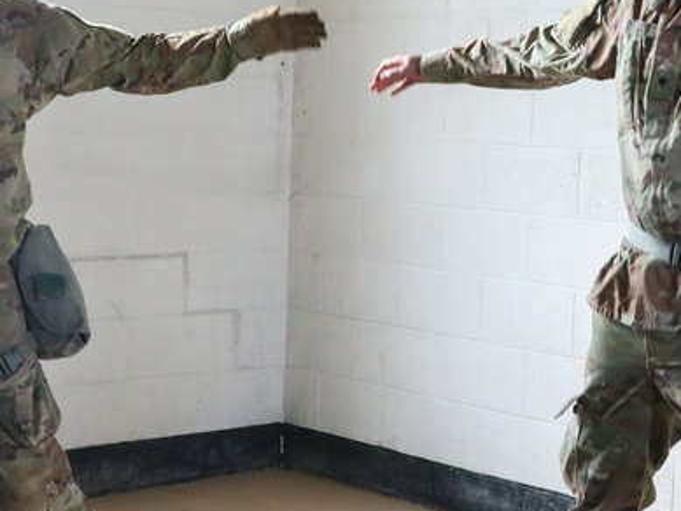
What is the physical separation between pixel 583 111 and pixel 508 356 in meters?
0.85

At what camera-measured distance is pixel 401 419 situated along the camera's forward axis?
5.84 metres

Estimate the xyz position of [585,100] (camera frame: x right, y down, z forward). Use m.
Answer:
(0.75, -0.48, 5.17)

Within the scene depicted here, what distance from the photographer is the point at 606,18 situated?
3.39 meters

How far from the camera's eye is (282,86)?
6.22 m

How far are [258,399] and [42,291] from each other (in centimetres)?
234

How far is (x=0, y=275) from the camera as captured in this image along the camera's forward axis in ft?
12.8

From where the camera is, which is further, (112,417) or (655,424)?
(112,417)

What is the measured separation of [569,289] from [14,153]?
6.64 ft

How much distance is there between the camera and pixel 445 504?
5.67 metres

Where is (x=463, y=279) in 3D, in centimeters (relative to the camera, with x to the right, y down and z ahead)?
(41, 8, 561)

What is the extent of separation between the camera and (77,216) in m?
5.61

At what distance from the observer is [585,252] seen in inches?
204

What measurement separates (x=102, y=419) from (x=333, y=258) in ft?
3.46

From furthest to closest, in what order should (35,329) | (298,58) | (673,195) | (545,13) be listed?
(298,58) → (545,13) → (35,329) → (673,195)

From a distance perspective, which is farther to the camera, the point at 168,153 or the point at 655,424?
the point at 168,153

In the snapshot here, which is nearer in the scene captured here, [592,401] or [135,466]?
[592,401]

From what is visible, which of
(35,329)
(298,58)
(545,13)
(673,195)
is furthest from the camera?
(298,58)

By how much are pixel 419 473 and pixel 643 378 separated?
103 inches

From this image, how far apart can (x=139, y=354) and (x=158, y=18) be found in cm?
118

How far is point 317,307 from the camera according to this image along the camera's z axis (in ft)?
20.2

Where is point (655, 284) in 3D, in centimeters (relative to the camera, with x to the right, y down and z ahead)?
(59, 6, 315)

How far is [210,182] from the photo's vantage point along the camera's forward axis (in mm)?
6004
